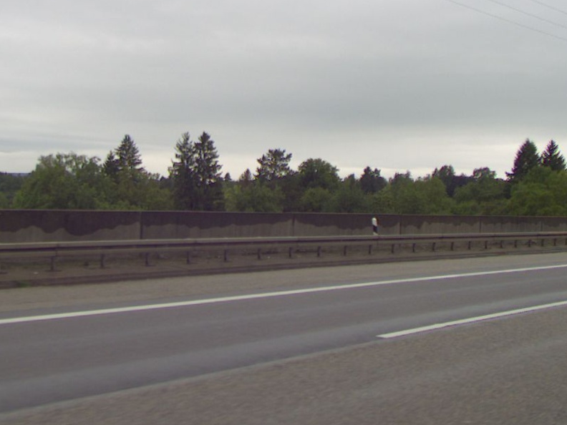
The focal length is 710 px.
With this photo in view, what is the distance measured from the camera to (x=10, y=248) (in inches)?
555

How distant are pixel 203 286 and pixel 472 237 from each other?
16902 millimetres

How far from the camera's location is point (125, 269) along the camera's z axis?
15838 millimetres

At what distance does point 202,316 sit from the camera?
9.80 m

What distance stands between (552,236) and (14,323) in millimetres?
32032

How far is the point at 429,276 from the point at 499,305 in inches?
208

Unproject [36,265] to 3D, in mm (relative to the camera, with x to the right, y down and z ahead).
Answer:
(-5575, 1151, 15444)

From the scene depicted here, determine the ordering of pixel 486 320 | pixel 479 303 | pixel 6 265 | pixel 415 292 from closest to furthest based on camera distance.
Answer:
pixel 486 320, pixel 479 303, pixel 415 292, pixel 6 265

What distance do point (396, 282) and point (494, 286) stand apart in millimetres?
1867

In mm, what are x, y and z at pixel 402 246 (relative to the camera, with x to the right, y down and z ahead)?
(4253, 1196, 26872)

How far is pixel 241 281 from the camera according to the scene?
1468 cm

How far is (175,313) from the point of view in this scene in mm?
9984

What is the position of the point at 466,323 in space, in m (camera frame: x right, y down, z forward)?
(2.36, 1.41, 9.79)

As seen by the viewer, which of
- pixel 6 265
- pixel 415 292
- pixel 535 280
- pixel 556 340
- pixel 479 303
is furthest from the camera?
pixel 535 280

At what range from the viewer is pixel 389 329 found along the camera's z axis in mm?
9189

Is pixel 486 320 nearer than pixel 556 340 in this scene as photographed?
No

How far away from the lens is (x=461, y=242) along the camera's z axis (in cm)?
3012

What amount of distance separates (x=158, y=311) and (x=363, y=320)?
2.89 meters

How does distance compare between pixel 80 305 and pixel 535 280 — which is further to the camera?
pixel 535 280

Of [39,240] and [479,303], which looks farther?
[39,240]

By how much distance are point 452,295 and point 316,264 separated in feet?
25.9

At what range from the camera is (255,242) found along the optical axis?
1952cm

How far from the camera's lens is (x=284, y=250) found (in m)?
22.2
